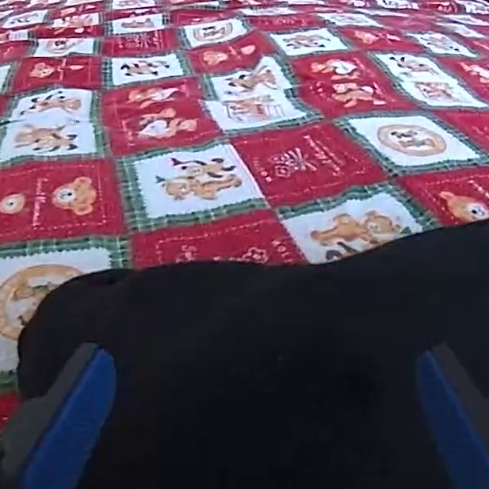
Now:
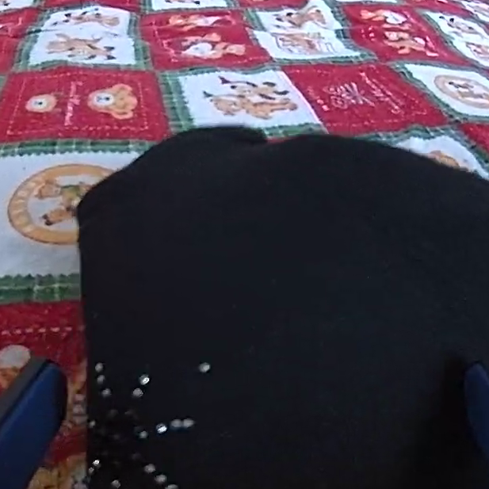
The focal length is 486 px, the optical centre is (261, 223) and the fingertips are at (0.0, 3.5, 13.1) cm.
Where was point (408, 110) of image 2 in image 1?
[348, 171]
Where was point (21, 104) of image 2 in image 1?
out of view
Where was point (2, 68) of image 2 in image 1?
out of view
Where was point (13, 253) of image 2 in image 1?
out of view
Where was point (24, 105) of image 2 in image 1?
out of view
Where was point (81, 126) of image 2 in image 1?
[47, 226]
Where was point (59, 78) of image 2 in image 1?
[27, 175]
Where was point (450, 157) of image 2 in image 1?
[384, 216]
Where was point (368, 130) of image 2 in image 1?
[307, 198]
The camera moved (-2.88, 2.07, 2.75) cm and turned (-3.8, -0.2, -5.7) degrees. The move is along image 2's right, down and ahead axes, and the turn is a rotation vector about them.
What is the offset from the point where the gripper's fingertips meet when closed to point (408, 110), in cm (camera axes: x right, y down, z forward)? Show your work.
Match in image 1: (348, 171)
Lens distortion: too large to triangulate
Depth by eye ~ 28.8 cm
Right of the camera ~ 9.2 cm
Down from the camera ~ -7.1 cm
From the fingertips = (right, down, depth) - fingertips = (9.2, -7.1, 28.8) - (0.0, 3.5, 13.1) = (9.2, -10.6, 15.7) cm
Would the fingertips close on that exact spot? no
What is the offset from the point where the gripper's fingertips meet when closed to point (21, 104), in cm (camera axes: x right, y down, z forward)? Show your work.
Match in image 1: out of view, so can't triangulate
Depth by eye ~ 24.0 cm
Right of the camera ~ -13.3 cm
Down from the camera ~ -6.6 cm
From the fingertips = (right, down, depth) - fingertips = (-13.3, -6.6, 24.0) - (0.0, 3.5, 13.1) = (-13.3, -10.1, 10.9) cm
Would the fingertips close on that exact spot? no
